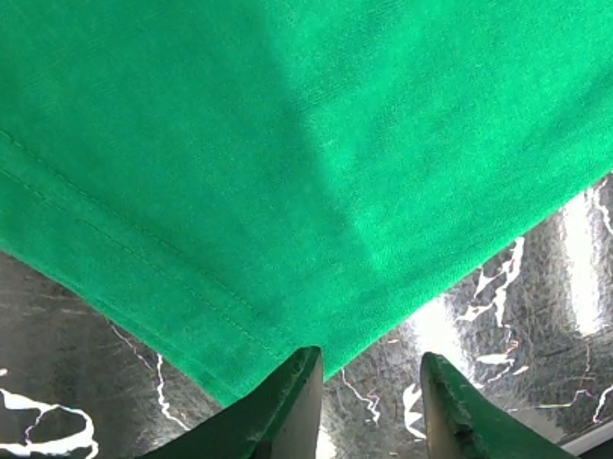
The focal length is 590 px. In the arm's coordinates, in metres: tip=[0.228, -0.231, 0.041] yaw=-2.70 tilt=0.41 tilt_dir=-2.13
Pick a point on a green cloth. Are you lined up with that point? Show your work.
Green cloth: at (257, 132)
Spot straight below the gripper: (341, 304)
Offset right in the picture ≈ -0.019 m
Offset up in the picture ≈ 0.053 m
Picture right, in the arm's axes = (cos(yaw), sin(yaw)) = (cos(-2.70), sin(-2.70)) = (-0.904, -0.427)
Picture up, in the arm's axes = (-sin(yaw), cos(yaw)) = (0.427, -0.904)
Move = offset right · picture right + offset up · picture up = -0.019 · (-0.904, -0.427) + 0.053 · (0.427, -0.904) = (0.040, -0.040) m
Goal = tip + move = (0.228, -0.231) + (0.040, -0.040) = (0.268, -0.271) m
Distance to move = √(0.040² + (-0.040)²) = 0.057 m
Lined up (within 0.02 m)? 0.057 ≥ 0.02, so no
